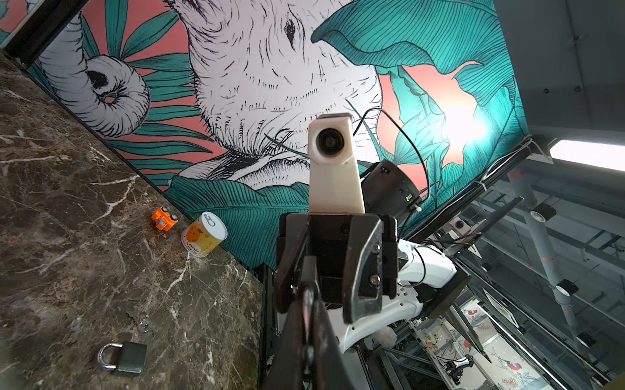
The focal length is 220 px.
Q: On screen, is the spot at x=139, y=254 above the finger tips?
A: yes
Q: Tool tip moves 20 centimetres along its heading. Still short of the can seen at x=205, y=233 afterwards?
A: yes
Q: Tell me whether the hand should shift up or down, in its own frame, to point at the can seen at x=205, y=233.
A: down
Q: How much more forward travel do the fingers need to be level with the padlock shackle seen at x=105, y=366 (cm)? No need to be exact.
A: 8 centimetres
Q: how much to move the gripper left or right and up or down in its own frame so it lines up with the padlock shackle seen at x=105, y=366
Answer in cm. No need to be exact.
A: left 22 centimetres / down 19 centimetres
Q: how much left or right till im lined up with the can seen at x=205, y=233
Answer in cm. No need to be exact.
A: left 21 centimetres
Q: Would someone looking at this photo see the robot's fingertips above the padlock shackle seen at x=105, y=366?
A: yes
